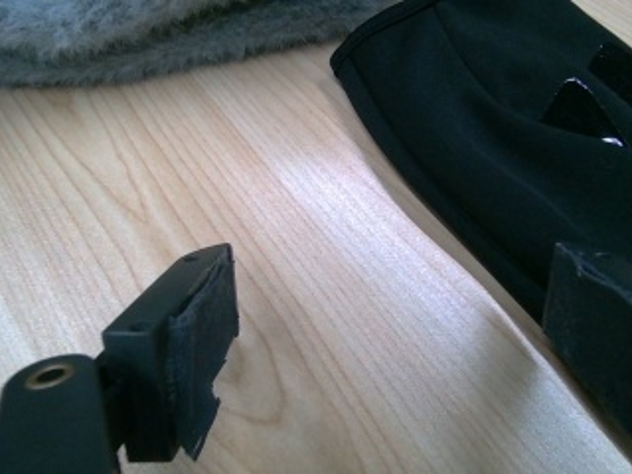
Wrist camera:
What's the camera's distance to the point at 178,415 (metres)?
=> 0.069
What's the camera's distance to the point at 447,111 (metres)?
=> 0.120
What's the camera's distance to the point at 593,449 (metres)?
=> 0.094
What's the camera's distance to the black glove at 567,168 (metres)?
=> 0.110
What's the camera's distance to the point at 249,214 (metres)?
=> 0.124
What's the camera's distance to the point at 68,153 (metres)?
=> 0.136
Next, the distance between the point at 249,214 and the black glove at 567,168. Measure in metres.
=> 0.089
